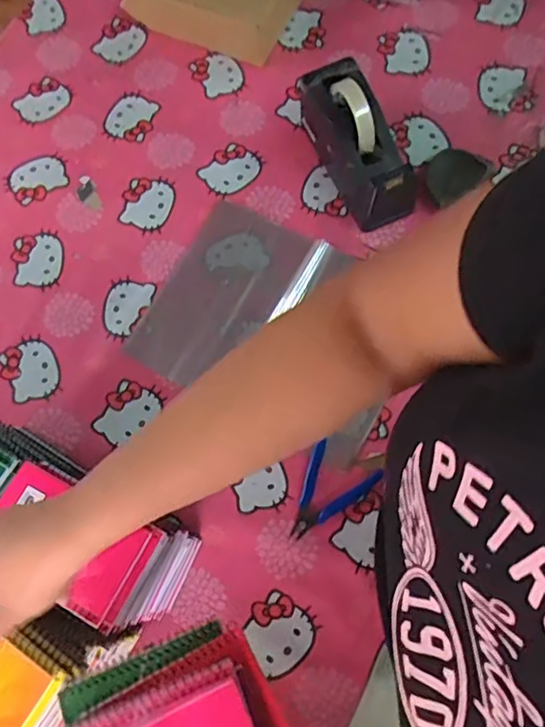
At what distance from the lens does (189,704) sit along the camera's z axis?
1.316 ft

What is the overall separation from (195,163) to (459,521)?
2.247 feet

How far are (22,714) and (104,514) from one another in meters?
0.21

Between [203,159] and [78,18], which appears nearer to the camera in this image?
[203,159]

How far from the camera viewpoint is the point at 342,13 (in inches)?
33.94

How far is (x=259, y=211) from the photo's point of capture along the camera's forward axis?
31.19 inches

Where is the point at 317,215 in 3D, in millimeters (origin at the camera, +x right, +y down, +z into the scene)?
(61, -198, 783)

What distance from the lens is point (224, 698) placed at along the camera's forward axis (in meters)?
0.40

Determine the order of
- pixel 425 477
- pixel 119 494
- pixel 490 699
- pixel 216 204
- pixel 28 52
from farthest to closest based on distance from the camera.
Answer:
1. pixel 28 52
2. pixel 216 204
3. pixel 119 494
4. pixel 425 477
5. pixel 490 699

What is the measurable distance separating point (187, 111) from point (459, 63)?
15.21 inches

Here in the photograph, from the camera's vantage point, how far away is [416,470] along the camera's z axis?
284 mm

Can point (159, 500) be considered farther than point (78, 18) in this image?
No

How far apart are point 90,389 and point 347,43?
610 millimetres

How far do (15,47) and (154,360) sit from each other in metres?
0.56

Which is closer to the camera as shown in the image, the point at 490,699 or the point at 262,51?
the point at 490,699

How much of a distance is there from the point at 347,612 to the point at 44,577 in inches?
14.55

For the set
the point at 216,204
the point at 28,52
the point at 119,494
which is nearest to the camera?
the point at 119,494

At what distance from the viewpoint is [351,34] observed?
856 mm

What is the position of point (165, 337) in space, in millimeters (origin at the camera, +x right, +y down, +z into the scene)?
(-133, -32, 728)

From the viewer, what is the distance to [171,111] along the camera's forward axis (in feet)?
2.76

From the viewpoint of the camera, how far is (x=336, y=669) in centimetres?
60.3

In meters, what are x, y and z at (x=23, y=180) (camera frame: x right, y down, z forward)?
(-0.349, -0.258, 0.822)

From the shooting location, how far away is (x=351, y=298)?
0.34 meters
